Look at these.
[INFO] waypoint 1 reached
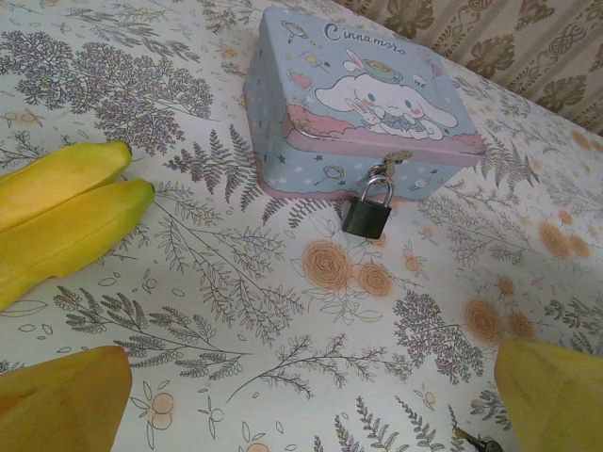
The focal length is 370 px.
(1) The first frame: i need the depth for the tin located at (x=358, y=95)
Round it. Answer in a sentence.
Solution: Measured from the camera, the tin located at (x=358, y=95) is 27 centimetres away.
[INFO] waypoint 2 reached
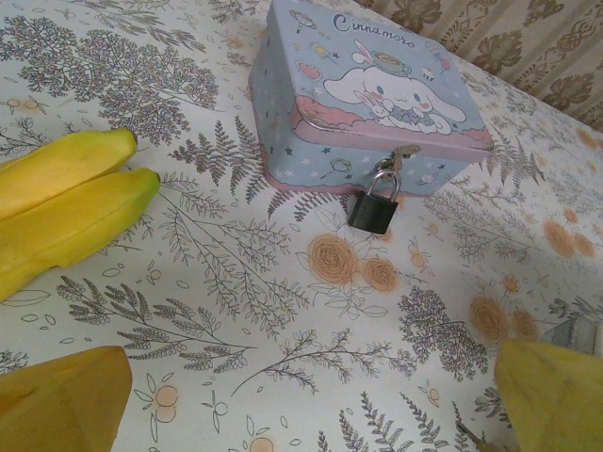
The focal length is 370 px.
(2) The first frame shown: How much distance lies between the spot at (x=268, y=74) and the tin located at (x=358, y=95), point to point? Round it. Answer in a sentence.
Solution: The distance from the spot at (x=268, y=74) to the tin located at (x=358, y=95) is 7 centimetres.
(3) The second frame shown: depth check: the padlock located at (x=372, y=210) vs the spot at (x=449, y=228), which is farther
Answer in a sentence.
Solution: Comparing how far the padlock located at (x=372, y=210) and the spot at (x=449, y=228) are from the camera, the farther is the spot at (x=449, y=228).
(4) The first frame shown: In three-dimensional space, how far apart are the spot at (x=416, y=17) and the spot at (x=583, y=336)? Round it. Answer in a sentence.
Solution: The distance from the spot at (x=416, y=17) to the spot at (x=583, y=336) is 43 centimetres.
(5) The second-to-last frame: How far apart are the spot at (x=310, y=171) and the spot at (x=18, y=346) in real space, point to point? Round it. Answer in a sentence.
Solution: distance from the spot at (x=310, y=171) to the spot at (x=18, y=346) is roughly 20 centimetres
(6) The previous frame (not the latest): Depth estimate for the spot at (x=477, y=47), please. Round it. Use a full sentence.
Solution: The distance from the camera to the spot at (x=477, y=47) comes out to 52 centimetres.
